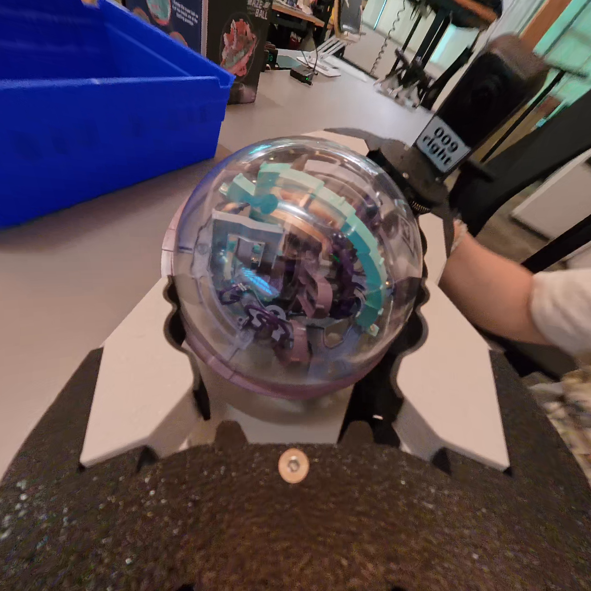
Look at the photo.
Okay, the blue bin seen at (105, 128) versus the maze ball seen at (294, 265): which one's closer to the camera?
maze ball
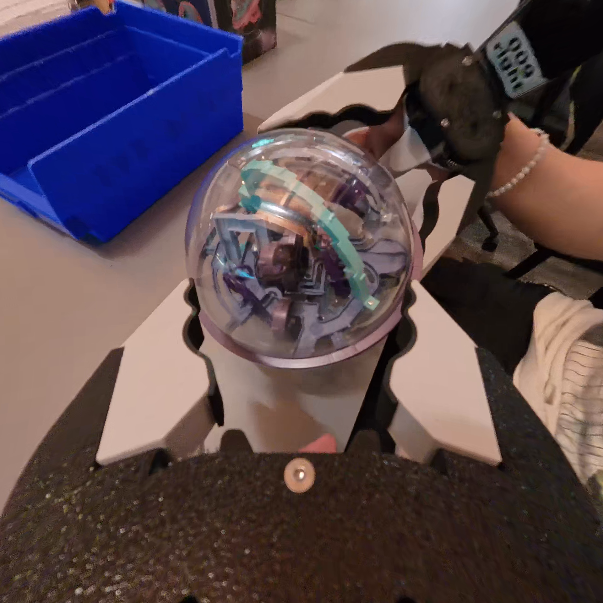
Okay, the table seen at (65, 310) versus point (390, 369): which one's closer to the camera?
point (390, 369)
